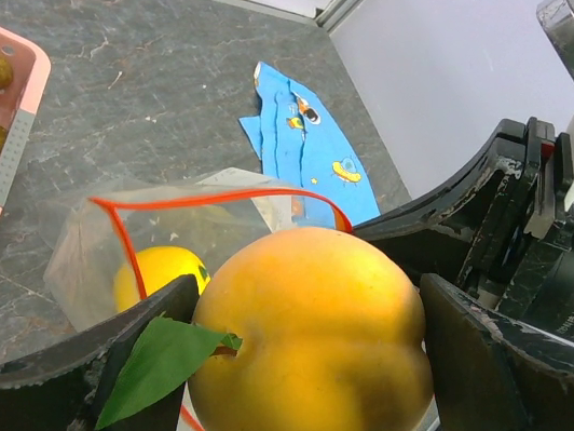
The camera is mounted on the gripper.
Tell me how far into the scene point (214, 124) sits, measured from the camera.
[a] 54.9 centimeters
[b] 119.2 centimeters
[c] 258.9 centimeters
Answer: a
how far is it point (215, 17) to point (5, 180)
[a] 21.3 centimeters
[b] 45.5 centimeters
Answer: b
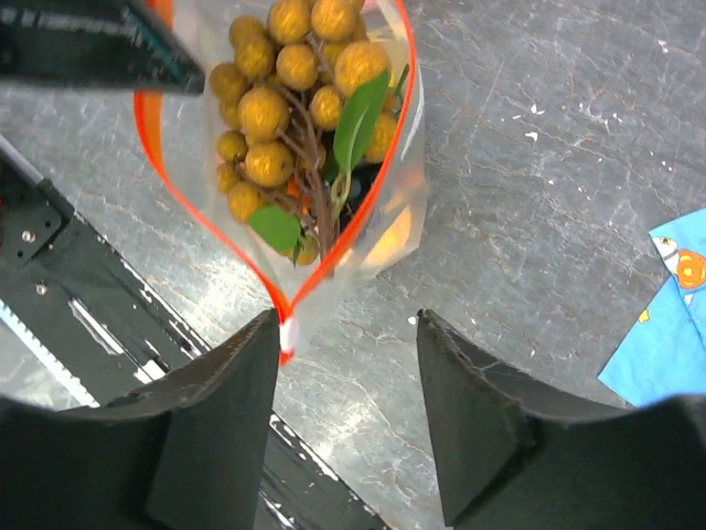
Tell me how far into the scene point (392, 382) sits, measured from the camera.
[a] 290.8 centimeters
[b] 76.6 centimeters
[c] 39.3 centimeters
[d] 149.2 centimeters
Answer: c
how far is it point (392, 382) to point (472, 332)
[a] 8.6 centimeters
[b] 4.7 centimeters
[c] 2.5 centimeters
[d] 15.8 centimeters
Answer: a
